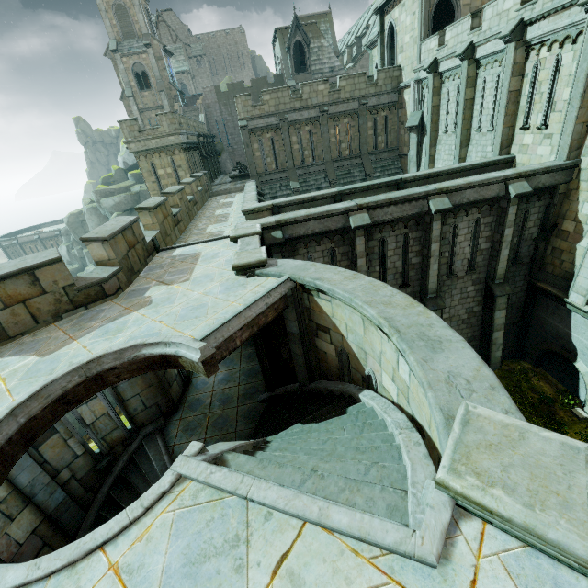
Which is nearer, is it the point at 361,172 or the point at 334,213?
the point at 334,213

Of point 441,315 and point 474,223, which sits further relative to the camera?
point 441,315

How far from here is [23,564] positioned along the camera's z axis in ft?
8.57

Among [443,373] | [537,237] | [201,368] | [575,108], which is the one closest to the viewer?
[443,373]

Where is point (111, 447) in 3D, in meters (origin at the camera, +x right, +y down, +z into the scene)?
(-5.39, 4.55, 8.70)

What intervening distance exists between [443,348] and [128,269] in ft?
27.0

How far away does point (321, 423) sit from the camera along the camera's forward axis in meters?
5.24

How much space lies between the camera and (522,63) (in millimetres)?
13180

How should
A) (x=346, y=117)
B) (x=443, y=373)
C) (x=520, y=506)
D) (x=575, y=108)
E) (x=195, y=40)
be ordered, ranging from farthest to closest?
(x=195, y=40)
(x=346, y=117)
(x=575, y=108)
(x=443, y=373)
(x=520, y=506)

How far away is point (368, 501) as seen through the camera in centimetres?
279

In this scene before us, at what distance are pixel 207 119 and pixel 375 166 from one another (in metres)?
26.9

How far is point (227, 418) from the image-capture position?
927cm

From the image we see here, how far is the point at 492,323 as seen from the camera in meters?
14.2

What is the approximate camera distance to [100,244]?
7.70 metres

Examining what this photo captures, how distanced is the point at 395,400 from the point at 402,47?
2687 cm

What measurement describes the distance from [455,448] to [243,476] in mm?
1992

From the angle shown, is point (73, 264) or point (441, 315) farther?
point (73, 264)

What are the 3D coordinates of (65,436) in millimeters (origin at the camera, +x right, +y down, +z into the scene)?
(-5964, 3732, 7680)

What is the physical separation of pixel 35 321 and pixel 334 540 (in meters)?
7.77

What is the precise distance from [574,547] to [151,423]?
10104mm

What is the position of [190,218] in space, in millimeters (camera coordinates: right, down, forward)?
(-5757, -4222, 16375)

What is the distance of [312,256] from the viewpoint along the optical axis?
12.4 meters

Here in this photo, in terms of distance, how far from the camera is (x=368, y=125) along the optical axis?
24406 mm
